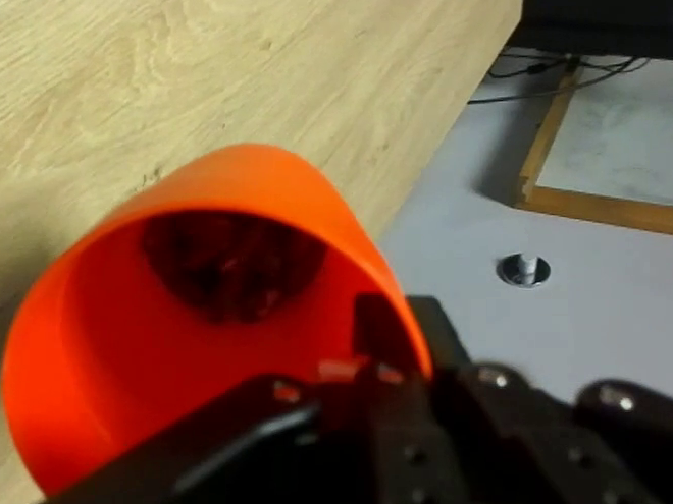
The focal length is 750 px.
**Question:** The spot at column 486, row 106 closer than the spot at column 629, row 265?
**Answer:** No.

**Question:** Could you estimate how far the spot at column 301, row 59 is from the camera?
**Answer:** 52.3 centimeters.

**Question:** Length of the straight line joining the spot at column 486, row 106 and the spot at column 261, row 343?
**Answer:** 131.6 centimeters.

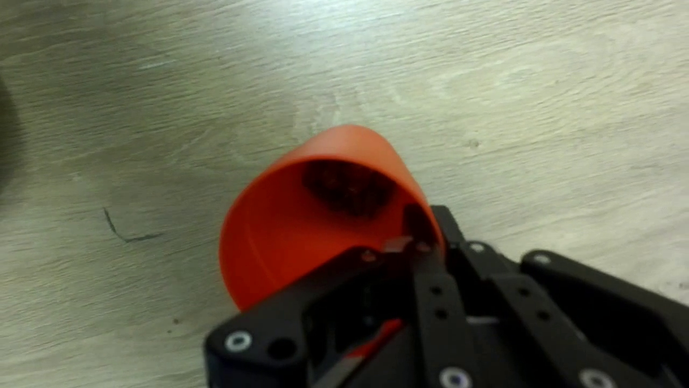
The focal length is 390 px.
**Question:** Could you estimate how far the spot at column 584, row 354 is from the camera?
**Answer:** 7.5 centimeters.

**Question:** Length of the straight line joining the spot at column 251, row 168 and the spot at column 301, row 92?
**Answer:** 6.2 centimeters.

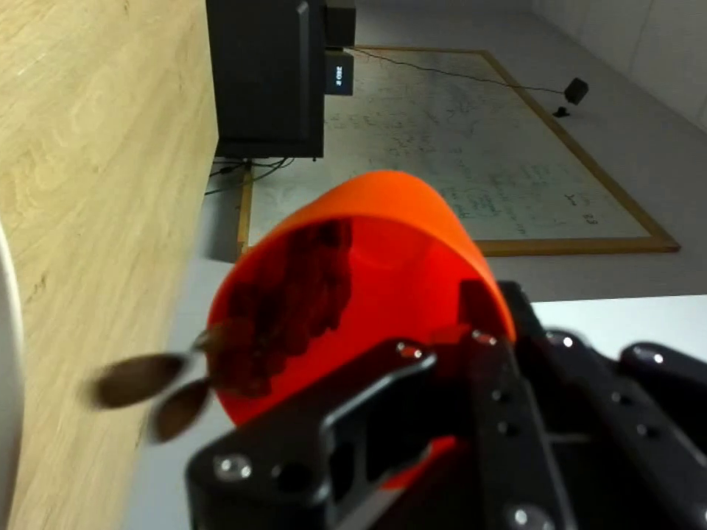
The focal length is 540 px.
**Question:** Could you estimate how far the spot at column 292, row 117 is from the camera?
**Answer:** 134.4 centimeters.

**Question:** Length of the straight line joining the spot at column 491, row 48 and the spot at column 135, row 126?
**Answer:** 257.1 centimeters.

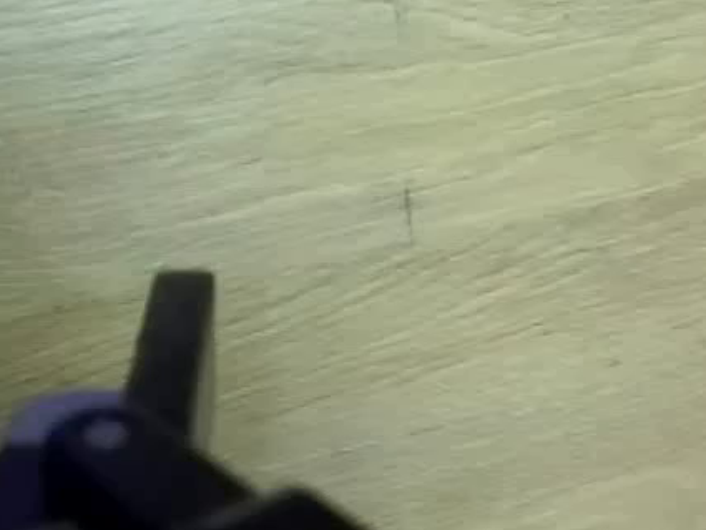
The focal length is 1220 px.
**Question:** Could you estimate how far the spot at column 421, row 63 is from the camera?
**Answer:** 39.9 centimeters.

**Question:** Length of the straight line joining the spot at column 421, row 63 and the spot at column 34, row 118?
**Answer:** 12.6 centimeters.

